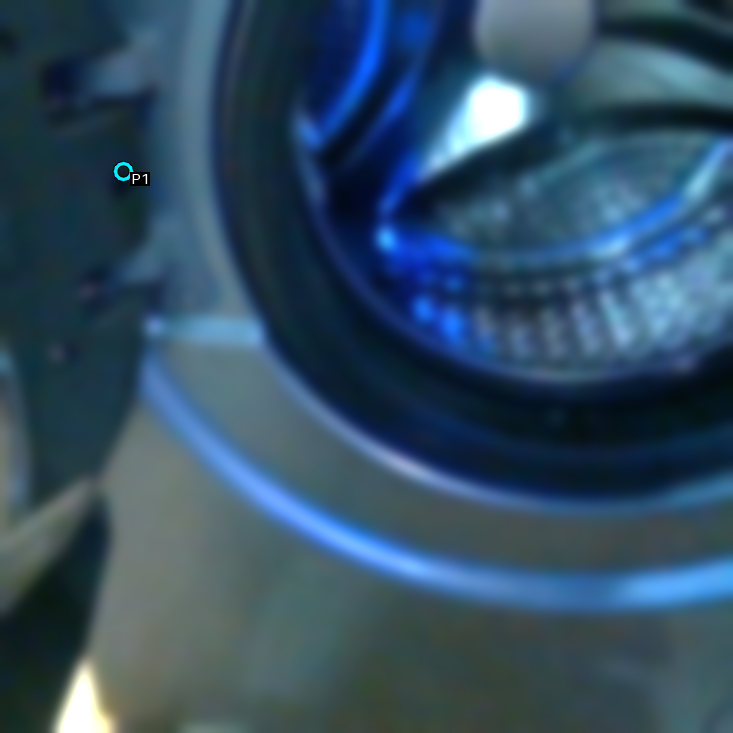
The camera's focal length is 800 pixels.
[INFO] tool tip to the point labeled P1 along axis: 24.4 cm
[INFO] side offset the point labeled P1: Left 10.4 cm
